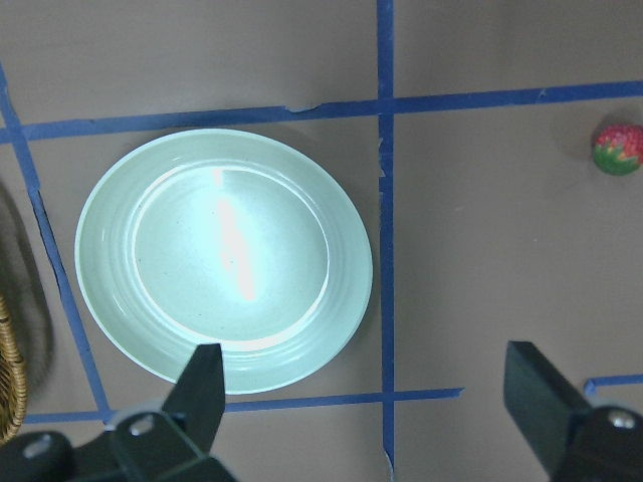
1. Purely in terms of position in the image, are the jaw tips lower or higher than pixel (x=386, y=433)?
higher
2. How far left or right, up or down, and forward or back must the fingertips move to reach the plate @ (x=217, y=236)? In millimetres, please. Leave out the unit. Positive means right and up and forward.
-93, 6, 169
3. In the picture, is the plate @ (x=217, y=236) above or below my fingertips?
above
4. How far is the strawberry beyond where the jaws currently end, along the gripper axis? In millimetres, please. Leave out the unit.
149
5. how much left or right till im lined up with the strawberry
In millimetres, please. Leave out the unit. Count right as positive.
162
